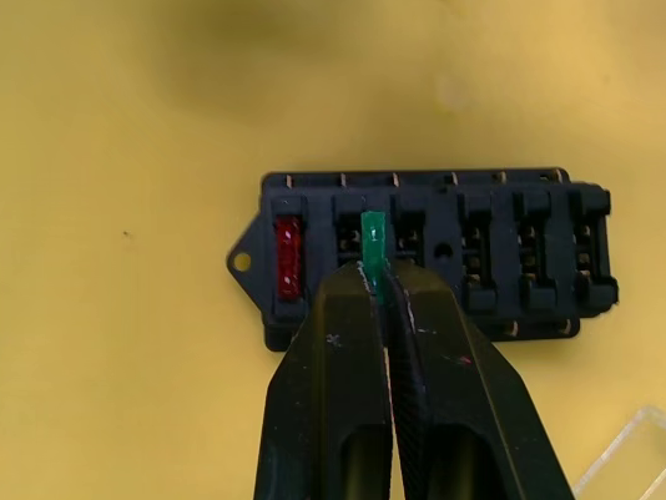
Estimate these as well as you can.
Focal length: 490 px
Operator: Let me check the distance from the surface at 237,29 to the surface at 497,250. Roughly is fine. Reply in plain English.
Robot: Roughly 102 millimeters.
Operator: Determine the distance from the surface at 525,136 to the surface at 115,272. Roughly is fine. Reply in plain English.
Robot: The distance is about 132 millimeters.
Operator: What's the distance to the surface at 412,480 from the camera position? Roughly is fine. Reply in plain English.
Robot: 67 millimeters from the camera.
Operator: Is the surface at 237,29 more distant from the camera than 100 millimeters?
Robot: yep
